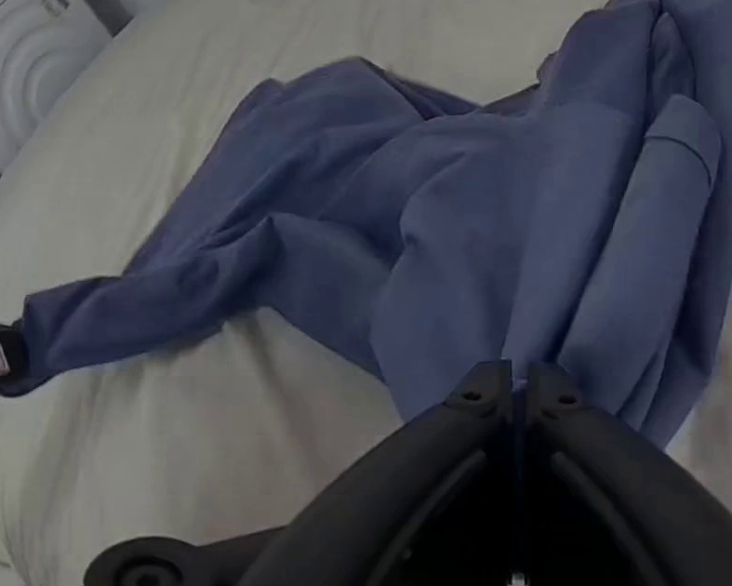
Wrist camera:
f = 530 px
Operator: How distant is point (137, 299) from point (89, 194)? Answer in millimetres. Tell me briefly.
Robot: The direct distance between point (89, 194) and point (137, 299) works out to 357 mm.
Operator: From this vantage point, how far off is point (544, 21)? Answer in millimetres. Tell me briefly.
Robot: Point (544, 21) is at a depth of 332 mm.
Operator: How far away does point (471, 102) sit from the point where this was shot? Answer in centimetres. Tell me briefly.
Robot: In this image, the depth of point (471, 102) is roughly 32.8 cm.
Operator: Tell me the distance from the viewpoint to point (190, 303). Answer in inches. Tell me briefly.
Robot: In camera coordinates, point (190, 303) has a depth of 13.9 in.
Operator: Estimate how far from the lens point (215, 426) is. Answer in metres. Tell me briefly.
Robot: Along the camera's viewing axis, point (215, 426) is 0.320 m out.
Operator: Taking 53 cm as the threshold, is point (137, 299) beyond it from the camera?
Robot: no
